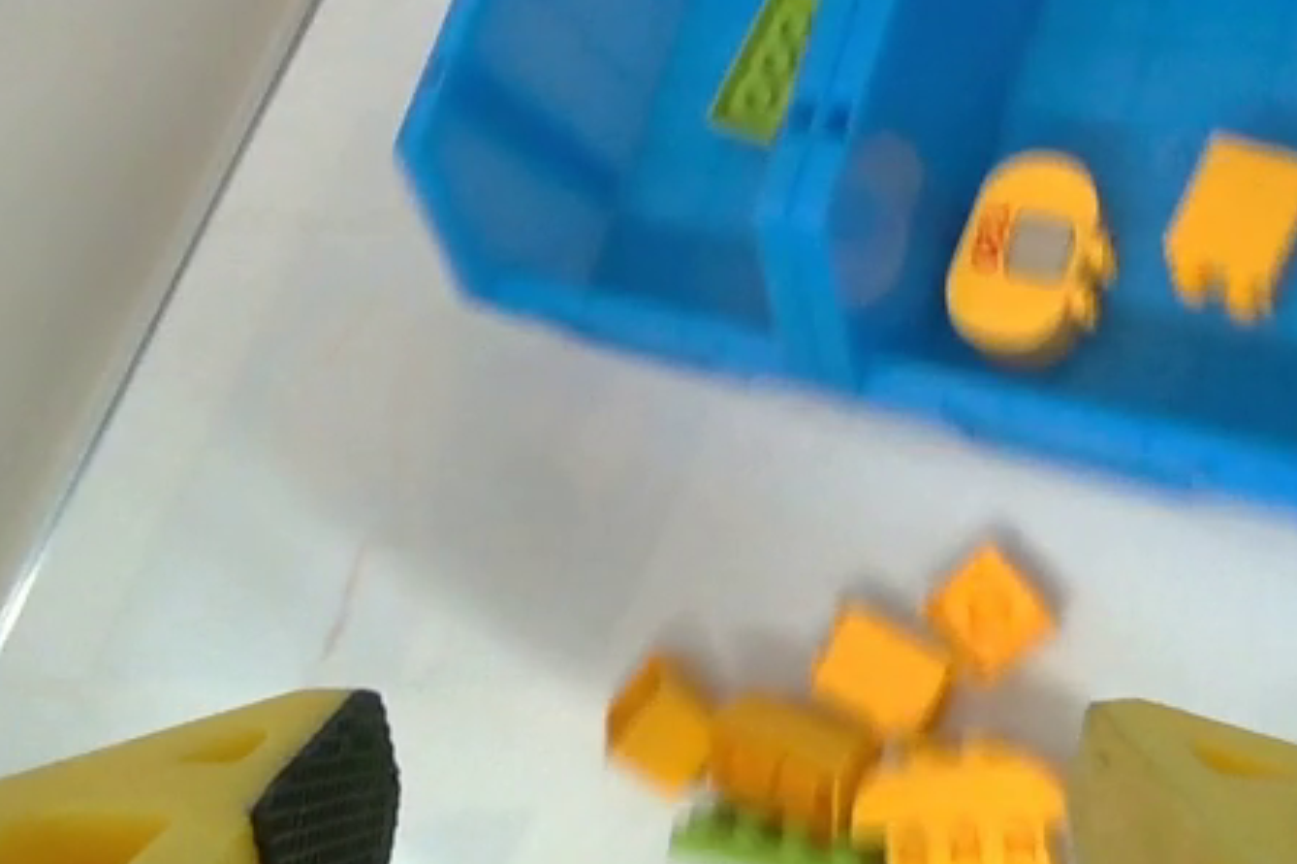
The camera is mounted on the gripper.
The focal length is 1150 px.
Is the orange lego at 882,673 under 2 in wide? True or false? True.
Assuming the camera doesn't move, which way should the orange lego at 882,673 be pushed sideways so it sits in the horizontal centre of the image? Left.
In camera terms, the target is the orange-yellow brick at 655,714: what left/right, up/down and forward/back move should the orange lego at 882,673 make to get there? Left: 2.9 in, down: 0.7 in, forward: 0.6 in.
